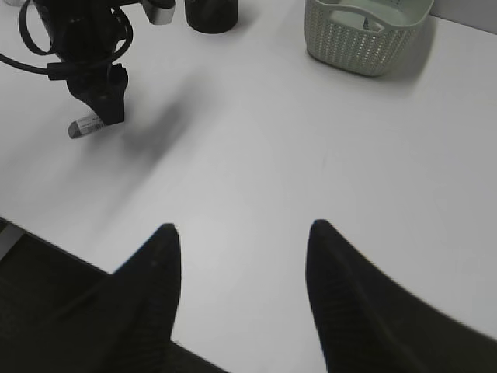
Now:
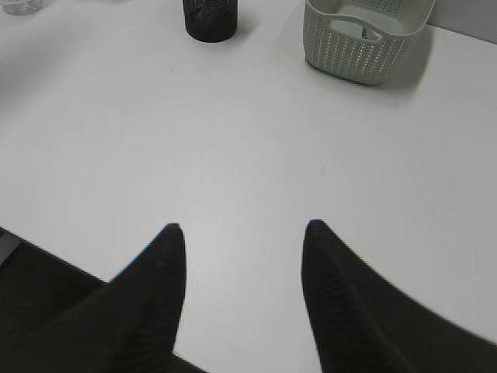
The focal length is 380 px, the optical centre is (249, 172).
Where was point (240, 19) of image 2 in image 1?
[241, 9]
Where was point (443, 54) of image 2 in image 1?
[445, 45]
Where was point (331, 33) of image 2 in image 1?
[333, 24]
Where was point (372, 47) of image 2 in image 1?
[373, 38]
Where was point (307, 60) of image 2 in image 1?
[308, 51]
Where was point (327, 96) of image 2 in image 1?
[328, 88]
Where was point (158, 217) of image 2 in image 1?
[160, 208]
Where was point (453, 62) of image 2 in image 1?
[455, 53]
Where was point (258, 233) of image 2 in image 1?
[259, 224]
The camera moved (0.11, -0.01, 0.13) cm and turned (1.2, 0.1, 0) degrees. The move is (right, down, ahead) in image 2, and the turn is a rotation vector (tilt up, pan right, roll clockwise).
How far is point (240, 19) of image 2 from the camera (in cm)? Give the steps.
Same point in image 1: (241, 9)
Lens distortion: small
With the camera's turn undone = (241, 9) rotated by (-1.2, -0.1, 0) degrees = (240, 18)
Shift in y = 18 - 19 = -1 px, too small to triangulate
Depth by eye: about 58.8 cm
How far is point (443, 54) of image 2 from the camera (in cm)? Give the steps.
Same point in image 1: (445, 45)
Lens distortion: small
With the camera's turn undone = (445, 45) rotated by (-1.2, -0.1, 0) degrees = (443, 54)
Shift in x = 443 - 443 = 0 px, too small to triangulate
Depth by eye: about 56.0 cm
